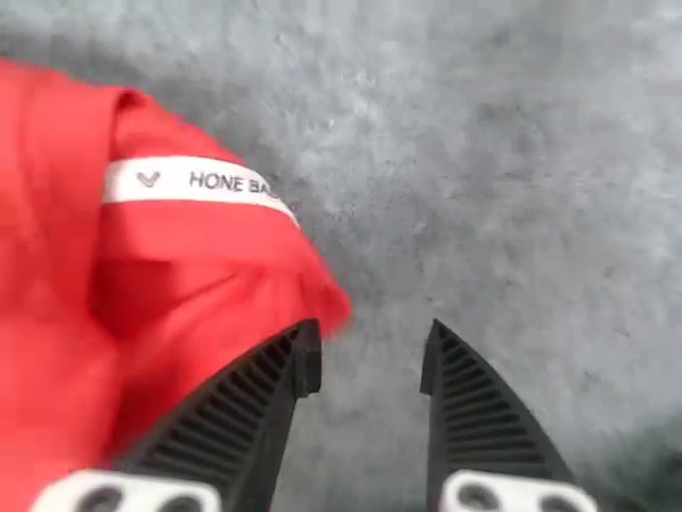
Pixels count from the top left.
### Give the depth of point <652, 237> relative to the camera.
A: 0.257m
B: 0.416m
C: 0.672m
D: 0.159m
D: 0.159m

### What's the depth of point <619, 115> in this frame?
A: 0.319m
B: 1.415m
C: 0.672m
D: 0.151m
D: 0.151m

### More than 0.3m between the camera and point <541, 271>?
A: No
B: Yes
A: No

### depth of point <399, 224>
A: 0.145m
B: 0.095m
A: 0.145m

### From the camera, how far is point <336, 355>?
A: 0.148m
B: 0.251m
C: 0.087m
A: 0.148m

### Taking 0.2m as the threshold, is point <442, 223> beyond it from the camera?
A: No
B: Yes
A: No

